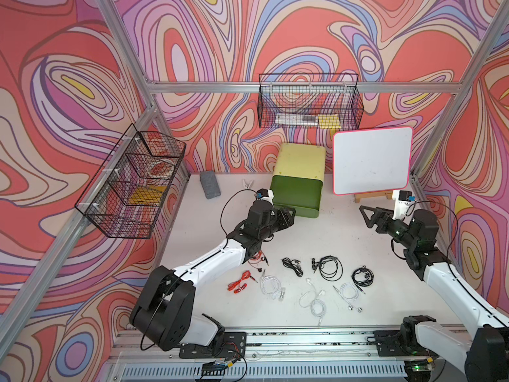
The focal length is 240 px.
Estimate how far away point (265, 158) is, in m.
1.196
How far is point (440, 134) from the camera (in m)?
1.052
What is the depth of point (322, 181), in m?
0.903
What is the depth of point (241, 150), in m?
1.163
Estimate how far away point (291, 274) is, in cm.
89.7
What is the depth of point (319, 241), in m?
0.987
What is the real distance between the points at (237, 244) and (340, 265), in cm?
47.3
